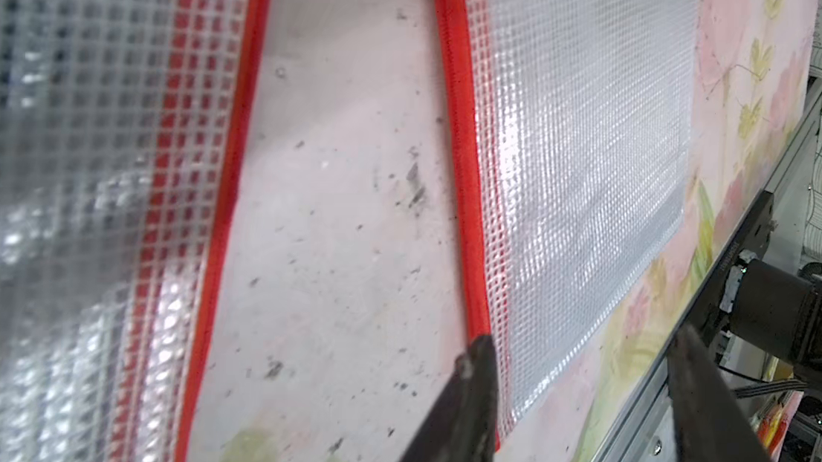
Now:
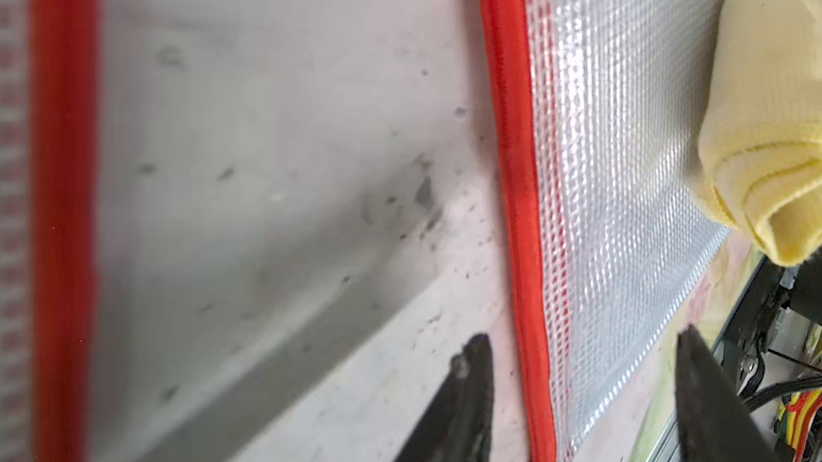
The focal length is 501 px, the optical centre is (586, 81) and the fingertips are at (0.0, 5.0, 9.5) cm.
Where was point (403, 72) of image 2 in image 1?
[404, 90]
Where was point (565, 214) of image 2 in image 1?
[502, 204]
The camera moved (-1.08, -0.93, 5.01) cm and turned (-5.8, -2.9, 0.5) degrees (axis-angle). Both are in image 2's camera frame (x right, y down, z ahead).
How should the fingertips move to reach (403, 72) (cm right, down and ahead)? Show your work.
Match in image 1: (404, 90)
Lens distortion: small
Corrected for the turn = (404, 90) rotated by (5.8, 2.9, -0.5) degrees = (432, 41)
Disparity in y = 41 − 72 = -31 px
Pixels from centre = 41 − 81 = -40 px
Depth = (focal length × move down − pixels from centre × move ahead) / disparity = (501 × (-0.93) − (-40) × 5.01) / (-31) = (-465.93 − (-200.4)) / (-31) = -265.53 / (-31) = 8.6 cm
Right of the camera = (x − centre x) × depth / focal length = (403 − 586) × 8.6 / 501 = -3.1 cm
Down from the camera = (y − centre y) × depth / focal length = (72 − 81) × 8.6 / 501 = -0.2 cm
From the fingertips = (right, down, depth) − fingertips = (-3.1, -0.2, 8.6) − (0.0, 5.0, 9.5) = (-3.1, -5.2, -0.9) cm
Would the fingertips close on that exact spot? no
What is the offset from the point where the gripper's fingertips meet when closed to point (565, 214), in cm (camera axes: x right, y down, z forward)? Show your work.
Match in image 1: (502, 204)
Lens distortion: small
Corrected for the turn = (502, 204) rotated by (5.8, 2.9, -0.5) degrees = (530, 151)
Disparity in y = 151 − 214 = -63 px
Pixels from centre = 151 − 81 = 70 px
Depth = (focal length × move down − pixels from centre × move ahead) / disparity = (501 × (-0.93) − 70 × 5.01) / (-63) = (-465.93 − 350.7) / (-63) = -816.63 / (-63) = 13.0 cm
Right of the camera ≈ -0.5 cm
Down from the camera ≈ 3.2 cm
From the fingertips = (right, down, depth) − fingertips = (-0.5, 3.2, 13.0) − (0.0, 5.0, 9.5) = (-0.5, -1.8, 3.5) cm
Would the fingertips close on that exact spot? no
